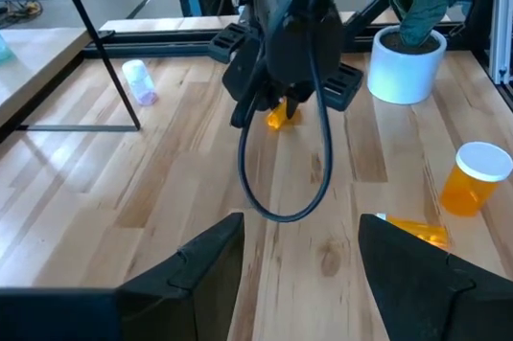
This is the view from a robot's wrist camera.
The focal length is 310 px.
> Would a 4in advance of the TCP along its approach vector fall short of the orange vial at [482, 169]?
Yes.
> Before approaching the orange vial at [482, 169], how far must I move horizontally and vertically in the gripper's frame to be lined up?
Shift 17.3cm right and 3.4cm down.
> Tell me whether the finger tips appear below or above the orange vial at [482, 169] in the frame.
In the frame, the finger tips are below the orange vial at [482, 169].
